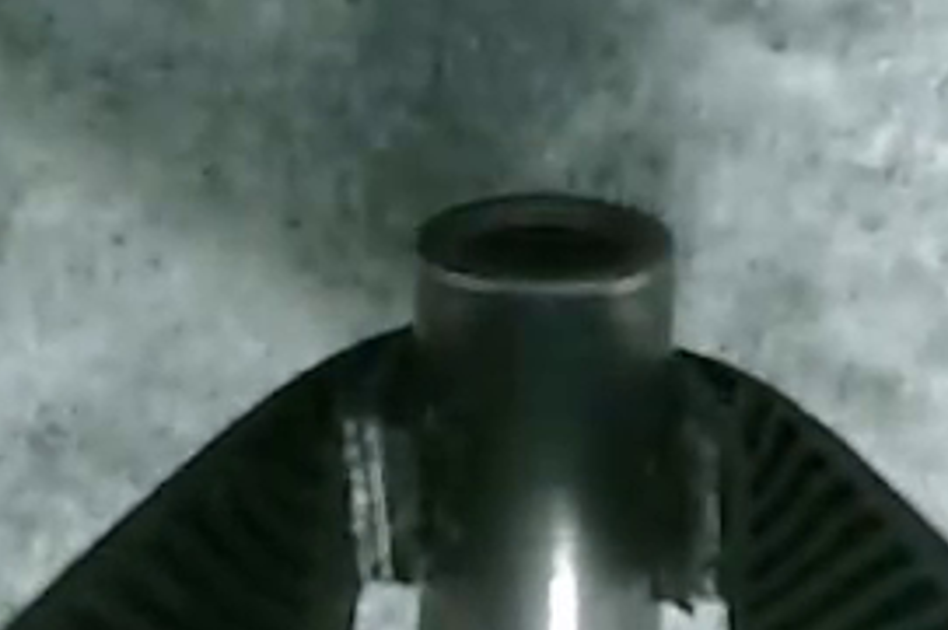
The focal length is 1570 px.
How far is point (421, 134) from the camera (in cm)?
12.5
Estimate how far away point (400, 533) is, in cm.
11.0
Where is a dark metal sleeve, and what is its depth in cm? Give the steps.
Location: (540, 460)
Opposite edges: (425, 469), (676, 469)
Apparent size = 676 - 425 = 251 px
Physical size ≈ 1.8 cm
Depth = focal length × physical size / apparent size = 1570 × 1.8 / 251 = 11.3 cm
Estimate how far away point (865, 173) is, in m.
0.12
